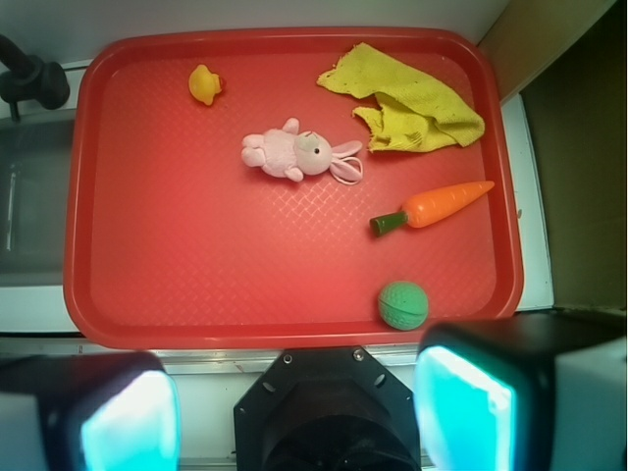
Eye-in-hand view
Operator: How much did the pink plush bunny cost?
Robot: Can't tell from the photo.
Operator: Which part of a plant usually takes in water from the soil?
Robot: The roots
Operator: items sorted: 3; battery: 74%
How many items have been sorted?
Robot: 3 items
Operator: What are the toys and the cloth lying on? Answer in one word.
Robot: Tray
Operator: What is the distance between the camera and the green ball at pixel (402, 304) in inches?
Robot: 10.5 in.
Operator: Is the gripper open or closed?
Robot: The gripper is open.
